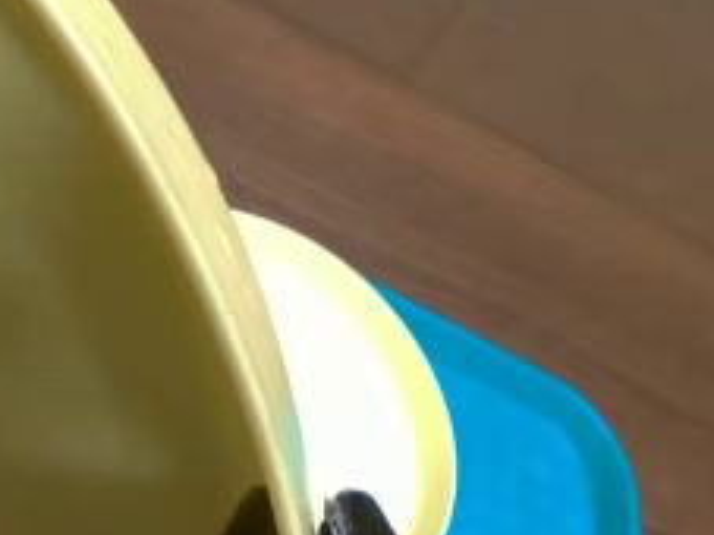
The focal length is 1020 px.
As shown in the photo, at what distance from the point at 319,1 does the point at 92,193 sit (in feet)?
1.813

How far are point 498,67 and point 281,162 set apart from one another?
17.9 centimetres

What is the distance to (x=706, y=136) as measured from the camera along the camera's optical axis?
663 mm

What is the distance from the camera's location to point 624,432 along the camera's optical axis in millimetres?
554

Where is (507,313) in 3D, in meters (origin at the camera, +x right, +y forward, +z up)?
(0.081, 0.564, -0.023)

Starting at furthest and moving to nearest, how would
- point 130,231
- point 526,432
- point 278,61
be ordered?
point 278,61 → point 526,432 → point 130,231

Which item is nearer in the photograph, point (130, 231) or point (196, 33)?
point (130, 231)

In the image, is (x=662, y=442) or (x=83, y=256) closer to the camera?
(x=83, y=256)

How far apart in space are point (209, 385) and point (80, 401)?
0.017 m

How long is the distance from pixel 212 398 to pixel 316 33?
561 millimetres

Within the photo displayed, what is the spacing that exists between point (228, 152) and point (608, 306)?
0.249 m

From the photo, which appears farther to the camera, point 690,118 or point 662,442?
point 690,118

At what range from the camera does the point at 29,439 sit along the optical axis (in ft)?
0.357

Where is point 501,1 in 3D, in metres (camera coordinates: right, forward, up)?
(0.087, 0.610, 0.161)

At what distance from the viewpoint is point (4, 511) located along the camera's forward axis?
11.5cm

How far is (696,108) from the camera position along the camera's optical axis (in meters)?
0.649

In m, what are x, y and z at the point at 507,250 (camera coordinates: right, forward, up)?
(0.087, 0.599, 0.011)

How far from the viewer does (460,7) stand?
2.021 feet

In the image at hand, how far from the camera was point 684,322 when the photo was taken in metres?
0.649

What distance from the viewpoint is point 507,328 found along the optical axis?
556 millimetres

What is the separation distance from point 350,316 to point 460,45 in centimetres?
23.7

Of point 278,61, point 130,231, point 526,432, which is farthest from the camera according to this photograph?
point 278,61

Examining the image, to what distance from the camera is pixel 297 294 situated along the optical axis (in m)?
0.467
